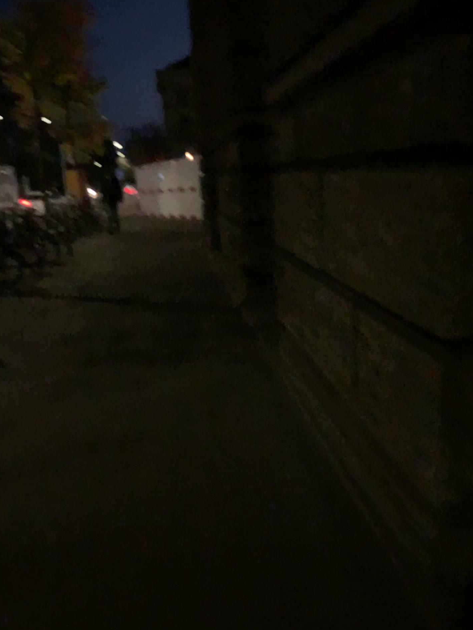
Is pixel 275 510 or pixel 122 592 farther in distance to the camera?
pixel 275 510

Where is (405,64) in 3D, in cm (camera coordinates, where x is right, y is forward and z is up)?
(47, 148, 69)

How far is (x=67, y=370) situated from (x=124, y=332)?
96 cm

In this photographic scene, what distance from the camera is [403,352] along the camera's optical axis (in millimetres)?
1693

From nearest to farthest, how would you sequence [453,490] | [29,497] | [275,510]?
[453,490]
[275,510]
[29,497]

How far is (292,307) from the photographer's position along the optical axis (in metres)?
3.18

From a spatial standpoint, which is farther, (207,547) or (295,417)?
(295,417)

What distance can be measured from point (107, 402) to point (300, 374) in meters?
1.21

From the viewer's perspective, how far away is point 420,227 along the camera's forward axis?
150 cm

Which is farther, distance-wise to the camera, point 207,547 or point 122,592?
point 207,547

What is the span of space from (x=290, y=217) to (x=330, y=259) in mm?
757

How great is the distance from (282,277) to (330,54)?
1.56 metres

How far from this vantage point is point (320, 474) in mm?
2371

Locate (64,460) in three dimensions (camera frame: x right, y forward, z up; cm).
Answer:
(-85, 268, -72)

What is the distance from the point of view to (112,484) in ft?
7.94

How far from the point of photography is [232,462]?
252cm

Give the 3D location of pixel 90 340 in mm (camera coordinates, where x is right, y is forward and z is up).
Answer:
(-1291, 4729, -219)

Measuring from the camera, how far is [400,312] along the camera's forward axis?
5.51ft

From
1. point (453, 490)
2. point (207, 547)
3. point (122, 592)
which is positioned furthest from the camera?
point (207, 547)

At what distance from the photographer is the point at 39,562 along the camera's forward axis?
1955 mm

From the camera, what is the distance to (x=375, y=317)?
190 cm

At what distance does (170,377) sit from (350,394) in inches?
67.1

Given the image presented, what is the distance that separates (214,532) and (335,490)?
0.55m
